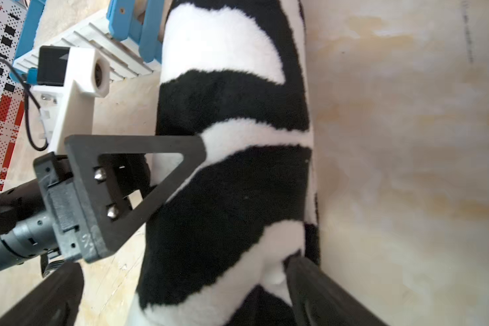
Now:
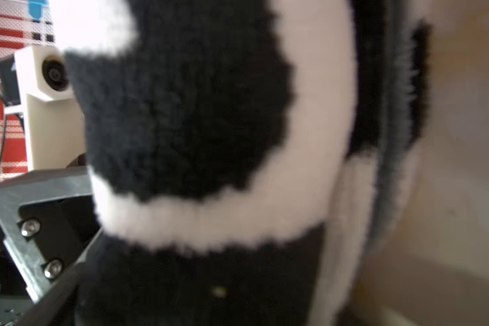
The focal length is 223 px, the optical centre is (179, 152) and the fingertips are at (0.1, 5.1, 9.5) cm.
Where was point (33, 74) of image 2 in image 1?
[89, 69]
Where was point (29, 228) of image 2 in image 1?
[103, 173]
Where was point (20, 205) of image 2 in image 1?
[101, 153]
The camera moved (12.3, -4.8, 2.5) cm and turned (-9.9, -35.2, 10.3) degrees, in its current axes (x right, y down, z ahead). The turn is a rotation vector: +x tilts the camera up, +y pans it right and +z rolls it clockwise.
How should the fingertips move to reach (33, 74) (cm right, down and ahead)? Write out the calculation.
In image 1: (89, 69)
Lens distortion: small
With the camera's turn undone = (89, 69) rotated by (9.9, 35.2, -10.3) degrees = (213, 34)
Shift in x = 213 - 33 = 180 px
Pixels from centre = 213 - 179 = 34 px
Depth = (focal length * move right - pixels from centre * move ahead) / shift = (223 * 12.3 - 34 * 2.5) / 180 = (2742.9 - 85) / 180 = 2657.9 / 180 = 14.8 cm
Right of the camera ≈ -9.8 cm
Down from the camera ≈ -4.9 cm
From the fingertips = (right, down, depth) - fingertips = (-9.8, -4.9, 14.8) - (0.1, 5.1, 9.5) = (-9.9, -10.0, 5.3) cm
Between the fingers? no
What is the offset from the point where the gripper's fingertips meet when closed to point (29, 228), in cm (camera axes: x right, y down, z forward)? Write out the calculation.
In image 1: (103, 173)
Lens distortion: small
With the camera's turn undone = (103, 173) rotated by (9.9, 35.2, -10.3) degrees = (246, 134)
Shift in x = 246 - 29 = 217 px
Pixels from centre = 246 - 179 = 67 px
Depth = (focal length * move right - pixels from centre * move ahead) / shift = (223 * 12.3 - 67 * 2.5) / 217 = (2742.9 - 167.5) / 217 = 2575.4 / 217 = 11.9 cm
Right of the camera ≈ -8.1 cm
Down from the camera ≈ 3.8 cm
From the fingertips = (right, down, depth) - fingertips = (-8.1, 3.8, 11.9) - (0.1, 5.1, 9.5) = (-8.2, -1.3, 2.4) cm
Between the fingers? no
